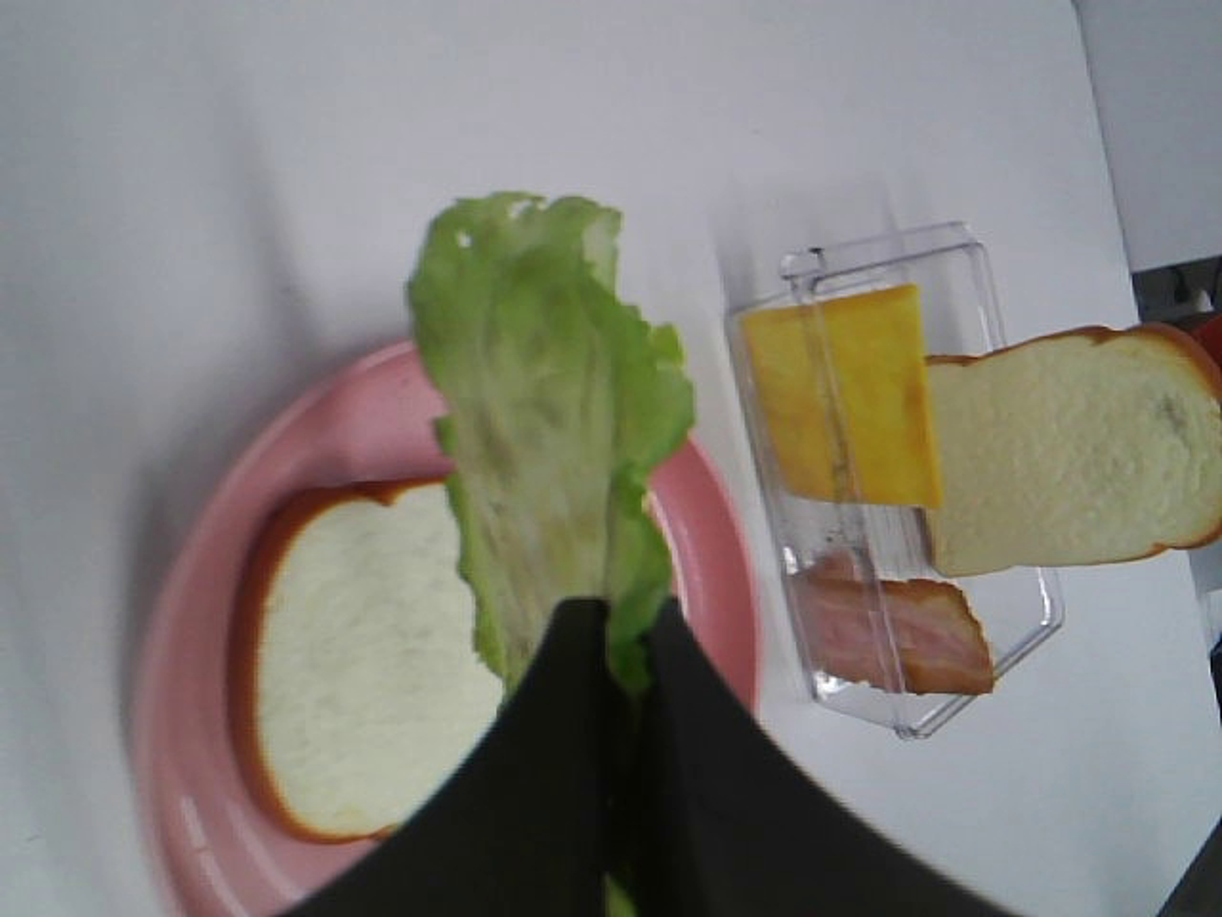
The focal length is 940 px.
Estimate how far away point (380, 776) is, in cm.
26.0
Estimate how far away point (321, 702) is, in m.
0.252
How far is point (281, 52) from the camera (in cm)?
29.0
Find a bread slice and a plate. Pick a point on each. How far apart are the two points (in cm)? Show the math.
Bread slice: pixel (1079, 438), depth: about 40.4 cm
Plate: pixel (363, 425), depth: about 28.1 cm
Gap in the image plane: about 27.4 cm
Depth gap = 40.4 - 28.1 = 12.3 cm
Distance = sqrt(gap in the image plane^2 + depth gap^2) = sqrt(27.4^2 + 12.3^2) = 30.0 cm
